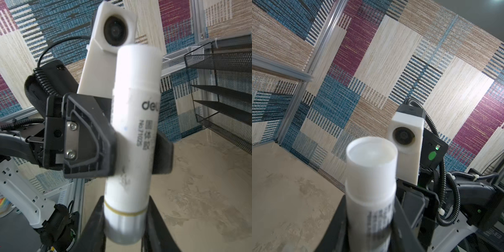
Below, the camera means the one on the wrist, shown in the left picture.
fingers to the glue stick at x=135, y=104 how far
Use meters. 0.066
